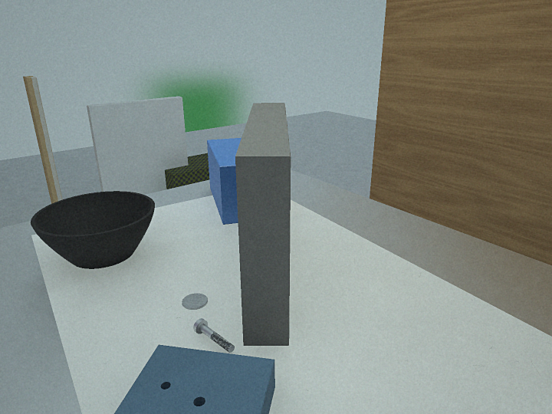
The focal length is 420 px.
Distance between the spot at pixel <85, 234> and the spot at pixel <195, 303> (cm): 18 centimeters
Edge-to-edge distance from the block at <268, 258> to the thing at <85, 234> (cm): 10 centimeters
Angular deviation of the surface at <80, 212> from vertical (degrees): 27 deg
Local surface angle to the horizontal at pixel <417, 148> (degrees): 90 deg
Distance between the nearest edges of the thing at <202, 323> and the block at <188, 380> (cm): 2 centimeters
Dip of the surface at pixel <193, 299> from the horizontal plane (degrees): 0 deg
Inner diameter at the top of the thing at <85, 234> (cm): 11 centimeters
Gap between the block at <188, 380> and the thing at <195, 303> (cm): 7 centimeters
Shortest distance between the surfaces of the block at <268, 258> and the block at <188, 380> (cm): 4 centimeters
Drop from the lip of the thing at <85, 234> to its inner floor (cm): 4 centimeters
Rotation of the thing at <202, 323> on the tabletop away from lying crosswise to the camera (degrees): 44 deg
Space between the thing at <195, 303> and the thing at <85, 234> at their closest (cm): 9 centimeters
